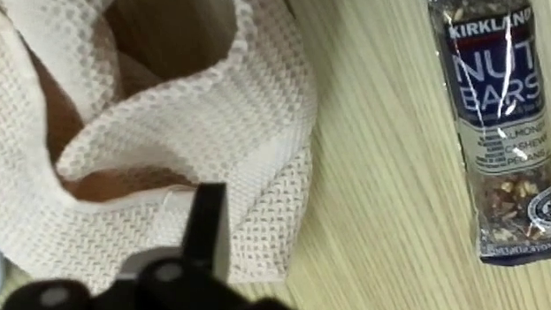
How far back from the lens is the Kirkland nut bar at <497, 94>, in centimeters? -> about 24.7 cm
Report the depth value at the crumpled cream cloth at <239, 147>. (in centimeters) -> about 27.6 cm
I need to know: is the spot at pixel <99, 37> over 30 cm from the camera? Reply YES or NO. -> NO
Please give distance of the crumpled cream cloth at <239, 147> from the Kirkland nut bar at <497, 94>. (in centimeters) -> about 10.7 cm
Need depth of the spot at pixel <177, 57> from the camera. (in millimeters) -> about 282 mm
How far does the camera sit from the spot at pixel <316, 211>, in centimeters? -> about 31.8 cm
